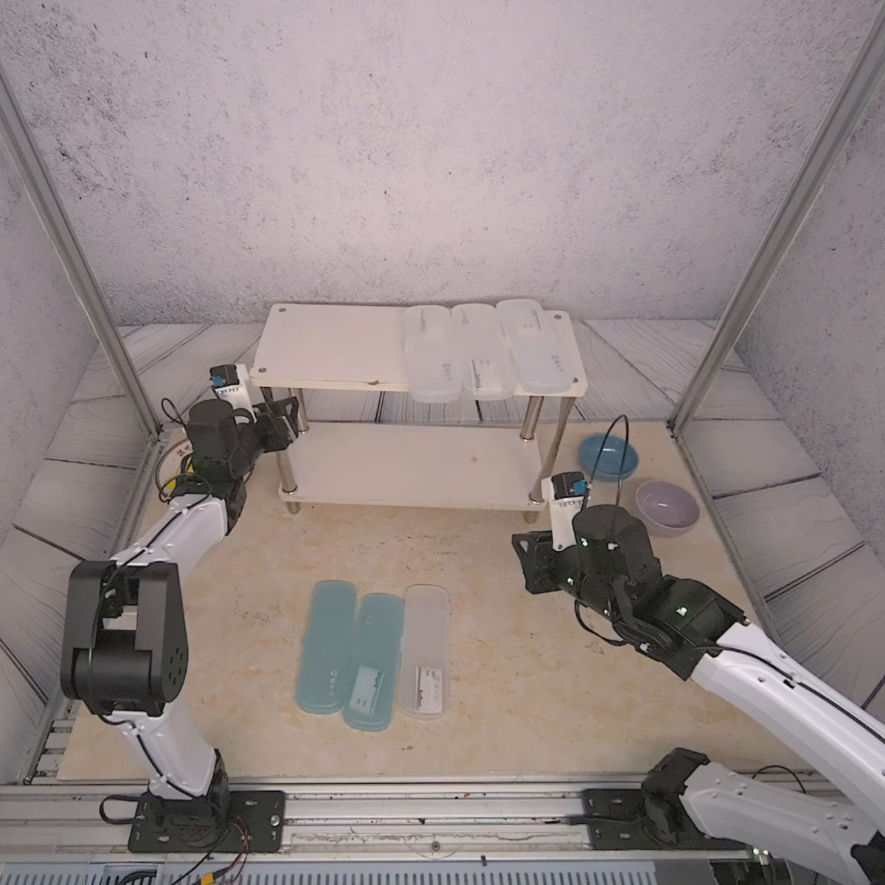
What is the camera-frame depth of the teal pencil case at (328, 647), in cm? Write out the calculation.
True span ~ 22.1 cm
Opposite edges: (319, 714), (336, 580)
Apparent span = sqrt((336 - 319)**2 + (714 - 580)**2) = 135 px
Focal length ~ 560 px
Distance from the camera = focal length * true span / apparent span = 560 * 22.1 / 135 = 91.7 cm
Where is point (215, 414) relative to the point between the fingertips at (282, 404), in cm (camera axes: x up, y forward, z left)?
-3.5, -20.1, 4.9
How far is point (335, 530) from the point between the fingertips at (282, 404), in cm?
27.8
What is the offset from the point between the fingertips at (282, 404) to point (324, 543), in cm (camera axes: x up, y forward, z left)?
-24.8, 12.7, -5.4
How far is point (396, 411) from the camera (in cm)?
125.4
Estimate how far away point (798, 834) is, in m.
0.513
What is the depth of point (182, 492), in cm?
69.6
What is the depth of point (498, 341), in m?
0.862
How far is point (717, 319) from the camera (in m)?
1.076
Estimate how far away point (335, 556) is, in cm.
103.2
